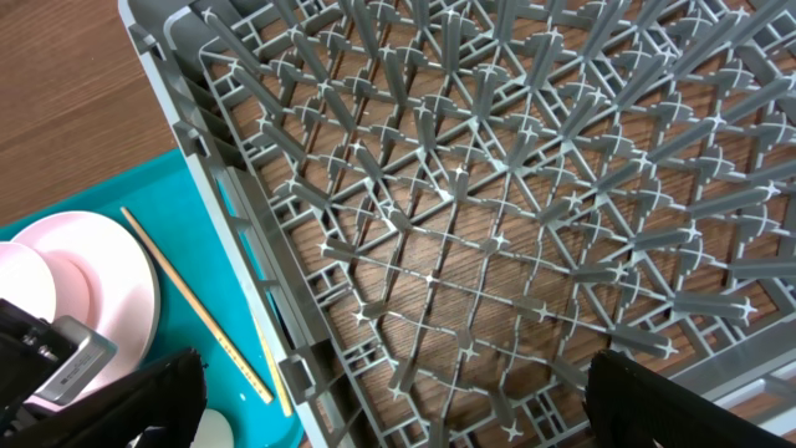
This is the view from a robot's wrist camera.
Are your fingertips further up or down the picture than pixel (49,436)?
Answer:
The fingertips are further up in the picture.
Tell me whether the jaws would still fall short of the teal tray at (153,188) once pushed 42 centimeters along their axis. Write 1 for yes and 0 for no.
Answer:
0
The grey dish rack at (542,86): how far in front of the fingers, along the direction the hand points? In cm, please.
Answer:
29.3 centimeters along the approach axis.
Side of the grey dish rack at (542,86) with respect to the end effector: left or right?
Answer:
From what I can see, right.
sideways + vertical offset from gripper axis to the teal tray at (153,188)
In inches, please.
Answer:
Move 9.6 inches left and 2.6 inches down.
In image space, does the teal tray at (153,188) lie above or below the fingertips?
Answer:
In the image, the teal tray at (153,188) is above the fingertips.
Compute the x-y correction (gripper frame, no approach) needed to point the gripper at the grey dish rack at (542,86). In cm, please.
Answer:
You'd move 12.6 centimeters right and 3.4 centimeters up.
